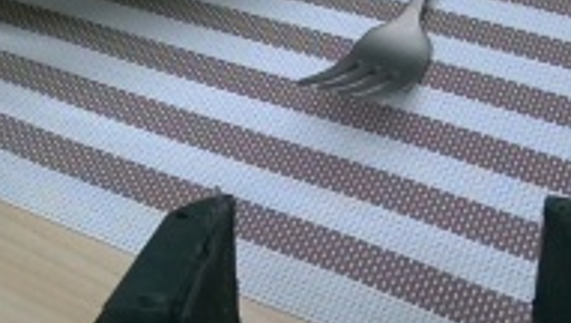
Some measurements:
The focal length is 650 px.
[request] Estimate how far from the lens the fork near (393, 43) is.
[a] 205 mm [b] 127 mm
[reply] a
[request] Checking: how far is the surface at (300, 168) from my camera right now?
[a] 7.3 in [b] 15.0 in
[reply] a
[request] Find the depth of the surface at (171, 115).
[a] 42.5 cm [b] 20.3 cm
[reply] b
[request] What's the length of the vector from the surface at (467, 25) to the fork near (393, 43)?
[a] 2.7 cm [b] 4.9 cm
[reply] a
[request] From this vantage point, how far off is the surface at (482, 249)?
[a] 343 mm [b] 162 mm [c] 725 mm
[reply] b
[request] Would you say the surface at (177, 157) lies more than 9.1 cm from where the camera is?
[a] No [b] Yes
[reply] b
